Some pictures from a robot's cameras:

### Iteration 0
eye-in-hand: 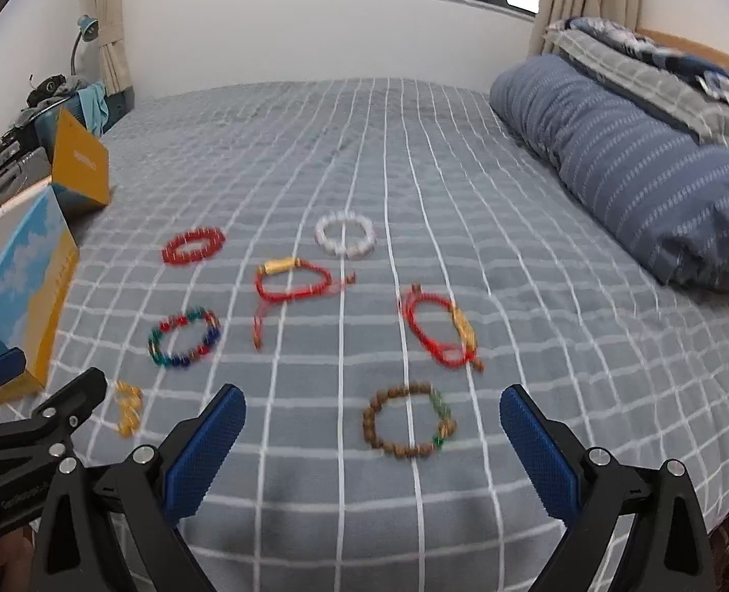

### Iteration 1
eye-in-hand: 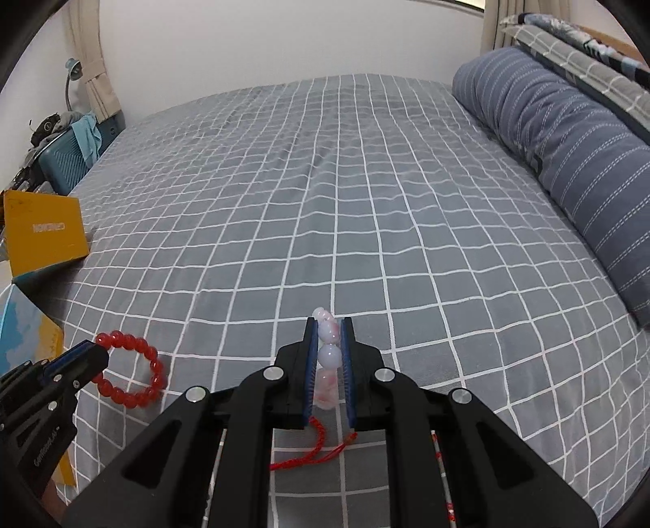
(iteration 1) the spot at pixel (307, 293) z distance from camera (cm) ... 23
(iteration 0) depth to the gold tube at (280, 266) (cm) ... 30
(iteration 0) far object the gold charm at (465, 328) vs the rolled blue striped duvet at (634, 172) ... rolled blue striped duvet
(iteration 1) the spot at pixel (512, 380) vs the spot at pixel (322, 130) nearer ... spot at pixel (512, 380)
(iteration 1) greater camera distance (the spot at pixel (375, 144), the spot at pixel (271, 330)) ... spot at pixel (375, 144)
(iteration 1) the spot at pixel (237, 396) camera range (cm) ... 7
